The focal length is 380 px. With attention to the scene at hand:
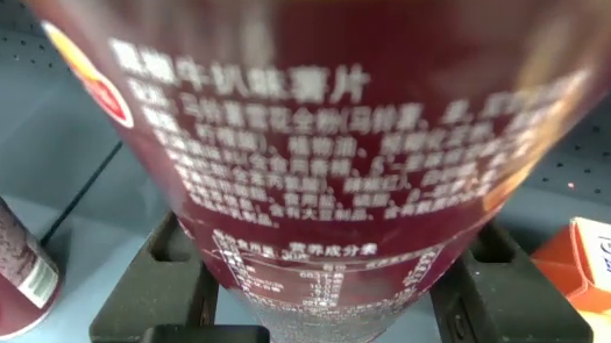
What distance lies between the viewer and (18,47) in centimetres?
42.6

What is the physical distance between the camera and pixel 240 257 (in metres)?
0.066

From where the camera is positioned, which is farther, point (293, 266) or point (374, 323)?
point (374, 323)

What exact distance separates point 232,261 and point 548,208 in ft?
1.216

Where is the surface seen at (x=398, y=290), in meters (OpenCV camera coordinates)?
(0.018, 0.023, 0.074)

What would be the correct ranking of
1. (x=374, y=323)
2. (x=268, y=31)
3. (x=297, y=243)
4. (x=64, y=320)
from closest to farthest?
(x=268, y=31) < (x=297, y=243) < (x=374, y=323) < (x=64, y=320)

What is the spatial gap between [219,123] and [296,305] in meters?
0.050

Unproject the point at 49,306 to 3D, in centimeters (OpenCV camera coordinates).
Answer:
(-18.1, 9.5, 26.6)

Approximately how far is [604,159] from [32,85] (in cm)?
56.2

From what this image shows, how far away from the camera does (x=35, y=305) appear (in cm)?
25.4

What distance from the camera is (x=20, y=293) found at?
9.38 inches

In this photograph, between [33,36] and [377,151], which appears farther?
[33,36]

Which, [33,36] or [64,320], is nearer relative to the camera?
[64,320]

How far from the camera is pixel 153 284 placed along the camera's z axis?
78mm

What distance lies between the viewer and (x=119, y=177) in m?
0.346

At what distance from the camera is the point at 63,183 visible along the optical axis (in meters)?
0.339

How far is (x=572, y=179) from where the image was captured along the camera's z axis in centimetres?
35.2

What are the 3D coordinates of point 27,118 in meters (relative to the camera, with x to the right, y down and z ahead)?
(-0.287, -0.055, 0.382)

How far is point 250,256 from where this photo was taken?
0.064 m

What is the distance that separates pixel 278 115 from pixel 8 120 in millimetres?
457

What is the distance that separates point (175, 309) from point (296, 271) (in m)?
0.027

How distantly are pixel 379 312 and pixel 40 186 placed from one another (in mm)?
358

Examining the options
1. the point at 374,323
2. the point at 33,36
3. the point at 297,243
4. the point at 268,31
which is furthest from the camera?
the point at 33,36
